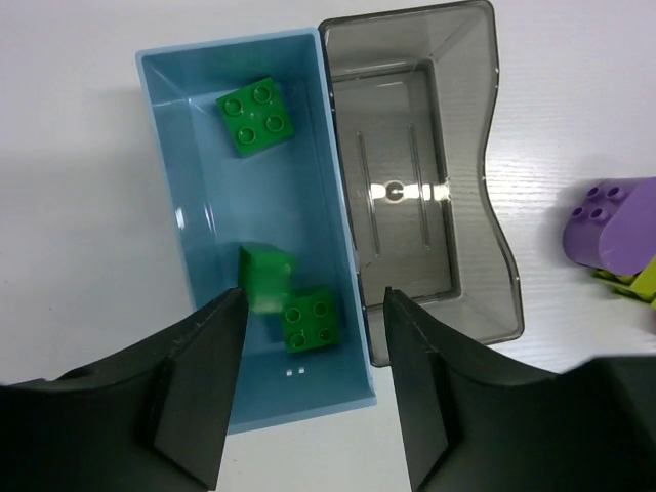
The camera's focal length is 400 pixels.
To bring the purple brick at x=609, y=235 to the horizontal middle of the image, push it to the left.
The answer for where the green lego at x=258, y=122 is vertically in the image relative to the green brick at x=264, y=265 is up.
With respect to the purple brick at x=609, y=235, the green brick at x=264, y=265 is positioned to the left in the frame.
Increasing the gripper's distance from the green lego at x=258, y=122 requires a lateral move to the right.
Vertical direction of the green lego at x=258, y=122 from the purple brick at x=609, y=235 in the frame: up
